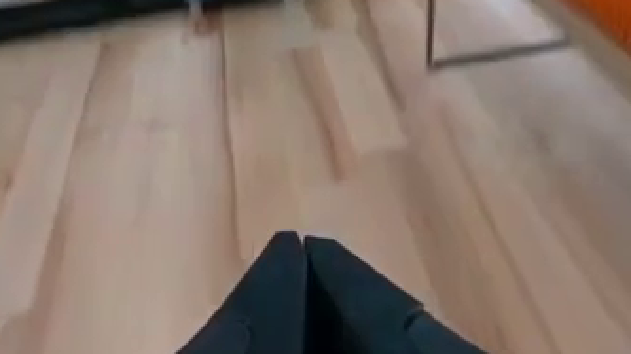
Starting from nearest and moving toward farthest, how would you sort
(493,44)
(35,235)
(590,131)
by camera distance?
(35,235) → (590,131) → (493,44)

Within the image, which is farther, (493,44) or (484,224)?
(493,44)

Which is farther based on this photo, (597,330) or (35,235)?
(35,235)

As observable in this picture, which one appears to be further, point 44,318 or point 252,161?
point 252,161

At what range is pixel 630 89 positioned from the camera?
0.271 metres

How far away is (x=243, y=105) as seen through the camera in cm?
53.9

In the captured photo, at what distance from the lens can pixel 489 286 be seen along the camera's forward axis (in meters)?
0.374

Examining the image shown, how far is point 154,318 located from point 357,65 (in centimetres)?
30.6

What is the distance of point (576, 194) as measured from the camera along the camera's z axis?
42.5 cm

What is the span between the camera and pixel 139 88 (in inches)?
22.72

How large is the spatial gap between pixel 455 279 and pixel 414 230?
0.045 m

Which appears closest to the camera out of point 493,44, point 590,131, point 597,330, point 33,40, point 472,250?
point 597,330

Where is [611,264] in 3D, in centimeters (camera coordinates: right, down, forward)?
(17.1, 5.0, 38.1)

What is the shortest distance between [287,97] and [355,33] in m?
0.123

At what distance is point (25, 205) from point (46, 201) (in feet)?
0.054

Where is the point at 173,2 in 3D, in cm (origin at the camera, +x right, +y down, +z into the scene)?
(-16.6, -20.2, 69.5)

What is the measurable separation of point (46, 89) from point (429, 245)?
16.20 inches

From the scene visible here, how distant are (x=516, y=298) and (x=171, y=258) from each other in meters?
0.215

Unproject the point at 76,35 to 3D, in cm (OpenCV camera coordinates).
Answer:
(-27.5, -16.3, 67.8)

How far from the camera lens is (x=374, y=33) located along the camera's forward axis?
2.011 feet

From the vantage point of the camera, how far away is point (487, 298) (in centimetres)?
36.9

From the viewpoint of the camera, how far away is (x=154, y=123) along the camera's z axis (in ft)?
1.731

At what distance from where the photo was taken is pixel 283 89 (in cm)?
55.1
